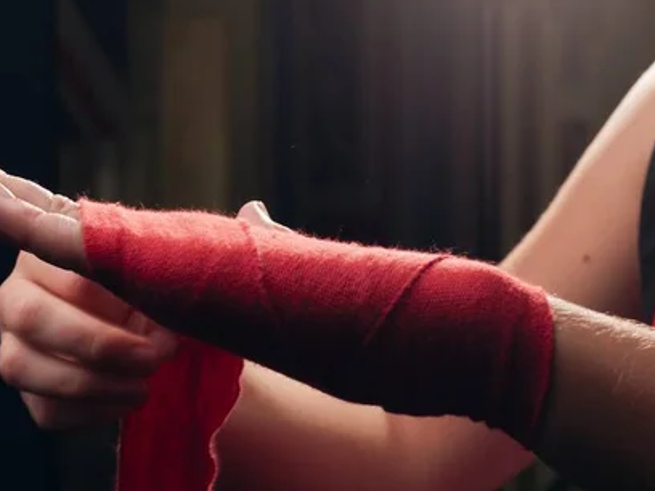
The z-distance from the camera to the red boxing wrap located at column 336, row 313 is 60 centimetres.
The real-world distance between the red boxing wrap located at column 336, row 313 and the point at column 472, row 374 is approximately 6 centimetres.
The z-distance from the camera to the point at column 466, row 324 is 60 centimetres.
The 3D distance between the point at column 451, row 398 and the point at column 466, row 324 comes to 4 centimetres.
Comparing the point at column 370, row 454 and the point at column 451, row 398, the smaller distance from the camera belongs to the point at column 451, row 398.
The distance from the camera to the point at column 472, row 374 is 61 centimetres.
